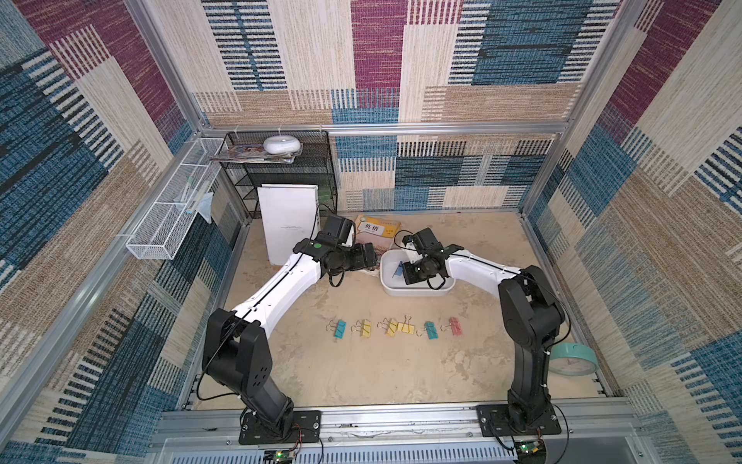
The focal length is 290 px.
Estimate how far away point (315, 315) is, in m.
0.95
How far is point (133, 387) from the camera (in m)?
0.69
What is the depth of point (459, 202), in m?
1.25
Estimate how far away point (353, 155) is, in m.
1.06
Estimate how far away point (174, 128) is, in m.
0.85
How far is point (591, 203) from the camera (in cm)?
89.7
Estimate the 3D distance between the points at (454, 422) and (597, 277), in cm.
59.8
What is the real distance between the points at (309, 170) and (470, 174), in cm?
62.2
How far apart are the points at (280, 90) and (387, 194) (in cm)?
54.0
